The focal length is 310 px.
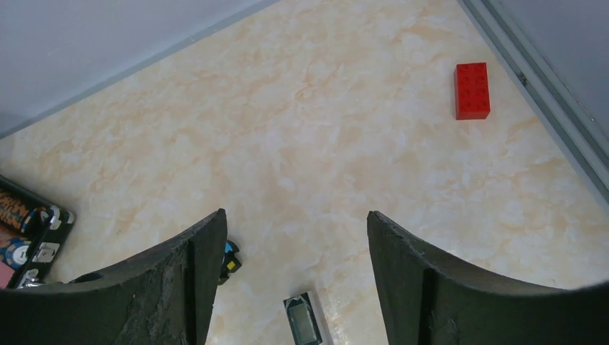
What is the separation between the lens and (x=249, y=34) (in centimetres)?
48.7

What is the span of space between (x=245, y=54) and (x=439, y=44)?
0.909ft

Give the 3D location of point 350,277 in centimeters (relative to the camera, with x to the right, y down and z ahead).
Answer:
(5.1, 11.4, 34.6)

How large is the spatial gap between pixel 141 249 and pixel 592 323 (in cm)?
47.4

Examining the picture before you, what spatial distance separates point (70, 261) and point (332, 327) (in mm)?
393

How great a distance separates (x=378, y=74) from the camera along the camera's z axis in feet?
1.34

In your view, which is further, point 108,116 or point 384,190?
point 108,116

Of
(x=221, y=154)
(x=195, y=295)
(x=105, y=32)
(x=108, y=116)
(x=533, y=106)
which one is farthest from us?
(x=108, y=116)

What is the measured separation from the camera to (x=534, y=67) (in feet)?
1.18

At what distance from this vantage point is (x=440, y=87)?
1.256ft

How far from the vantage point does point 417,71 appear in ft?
1.30

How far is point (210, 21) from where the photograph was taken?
1.683ft

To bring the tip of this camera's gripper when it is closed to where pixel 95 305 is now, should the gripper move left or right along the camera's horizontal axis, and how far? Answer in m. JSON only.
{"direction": "left", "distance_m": 0.033}

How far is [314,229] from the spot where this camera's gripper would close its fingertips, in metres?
0.23

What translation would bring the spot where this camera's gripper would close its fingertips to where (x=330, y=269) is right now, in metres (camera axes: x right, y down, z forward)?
(0.034, 0.087, 0.205)

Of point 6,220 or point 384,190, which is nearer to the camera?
point 384,190

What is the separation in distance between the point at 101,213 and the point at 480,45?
0.57 meters

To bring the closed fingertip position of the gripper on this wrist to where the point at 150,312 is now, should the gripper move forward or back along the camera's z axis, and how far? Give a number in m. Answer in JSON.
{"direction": "back", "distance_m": 0.075}

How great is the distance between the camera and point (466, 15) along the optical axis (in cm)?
40.3

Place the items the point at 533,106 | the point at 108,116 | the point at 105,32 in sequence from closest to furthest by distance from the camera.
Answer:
1. the point at 533,106
2. the point at 105,32
3. the point at 108,116

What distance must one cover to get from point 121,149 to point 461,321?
53.4 cm

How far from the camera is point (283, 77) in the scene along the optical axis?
1.464 ft

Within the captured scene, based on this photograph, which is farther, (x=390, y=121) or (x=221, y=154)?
(x=221, y=154)

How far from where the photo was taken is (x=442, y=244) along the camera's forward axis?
0.33m

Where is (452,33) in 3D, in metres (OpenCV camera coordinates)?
(0.192, -0.183, 0.400)

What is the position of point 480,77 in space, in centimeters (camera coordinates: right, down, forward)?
(20.0, -11.1, 35.1)

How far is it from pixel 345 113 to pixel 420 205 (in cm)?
14.8
